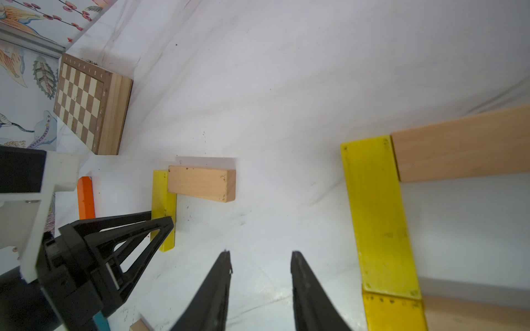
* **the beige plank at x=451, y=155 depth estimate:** 10cm
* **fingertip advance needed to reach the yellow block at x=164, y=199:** 11cm
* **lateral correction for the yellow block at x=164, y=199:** left: 11cm
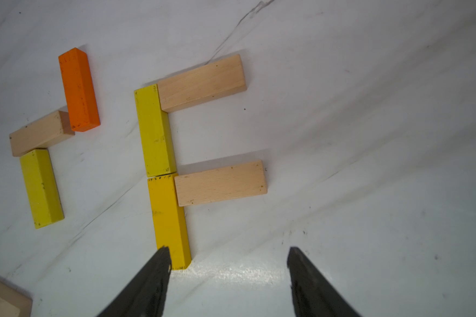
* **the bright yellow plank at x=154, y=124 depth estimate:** 19cm
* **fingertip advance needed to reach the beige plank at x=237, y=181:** 8cm
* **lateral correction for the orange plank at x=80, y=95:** left: 17cm
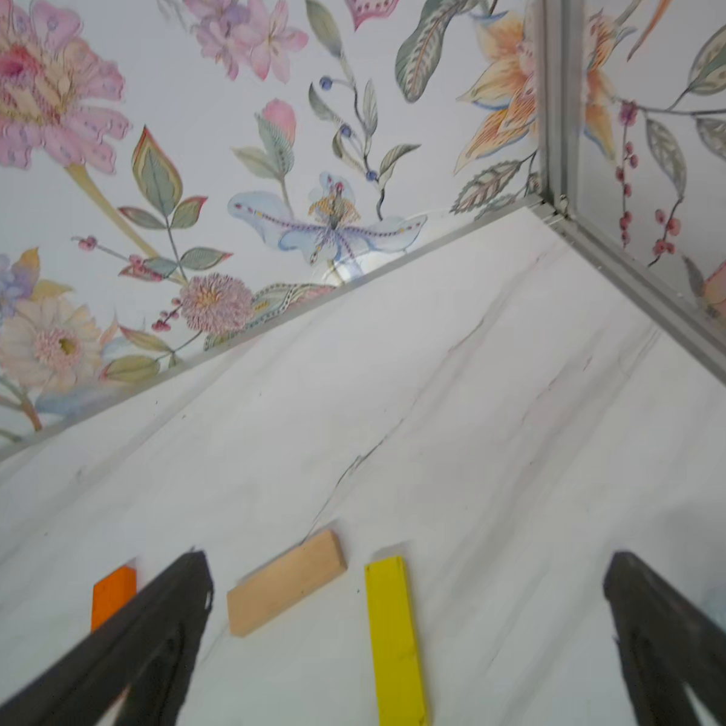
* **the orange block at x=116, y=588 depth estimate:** 34cm
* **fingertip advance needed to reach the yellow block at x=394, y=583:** 12cm
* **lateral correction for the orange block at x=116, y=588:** left: 24cm
